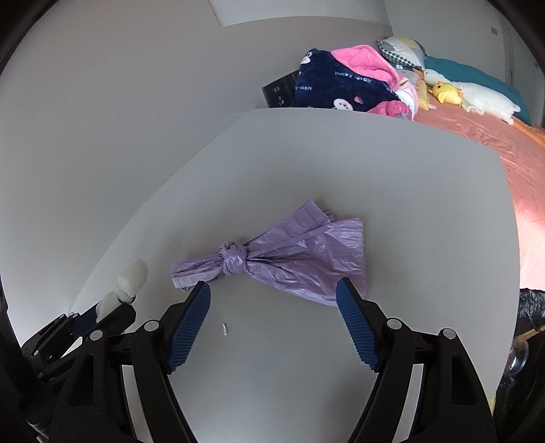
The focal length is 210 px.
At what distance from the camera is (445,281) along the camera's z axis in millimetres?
115

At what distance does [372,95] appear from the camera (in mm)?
354

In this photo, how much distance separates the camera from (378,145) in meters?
0.223

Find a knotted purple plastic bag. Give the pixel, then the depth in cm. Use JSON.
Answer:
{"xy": [283, 258], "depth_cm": 16.4}

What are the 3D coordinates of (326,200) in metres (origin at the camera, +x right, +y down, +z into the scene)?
(0.051, -0.027, 0.197)

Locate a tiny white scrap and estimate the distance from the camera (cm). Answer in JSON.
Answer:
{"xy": [224, 328], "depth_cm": 14.9}

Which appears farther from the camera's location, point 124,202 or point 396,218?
point 124,202

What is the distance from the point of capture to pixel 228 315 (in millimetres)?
156

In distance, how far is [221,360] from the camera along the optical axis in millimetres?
133

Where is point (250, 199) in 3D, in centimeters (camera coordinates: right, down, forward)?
(-2.5, -3.3, 23.0)

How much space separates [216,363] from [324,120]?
1.138 feet

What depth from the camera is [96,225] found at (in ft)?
0.811

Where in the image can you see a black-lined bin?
(531, 306)

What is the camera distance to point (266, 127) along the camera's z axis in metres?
0.336

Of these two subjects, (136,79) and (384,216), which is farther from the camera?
(136,79)

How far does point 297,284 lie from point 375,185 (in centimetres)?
12.7

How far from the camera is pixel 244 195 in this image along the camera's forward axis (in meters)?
0.237

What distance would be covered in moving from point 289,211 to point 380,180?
10.1cm

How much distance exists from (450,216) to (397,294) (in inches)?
3.80

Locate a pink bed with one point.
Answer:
(494, 143)

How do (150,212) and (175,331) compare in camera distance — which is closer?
(175,331)
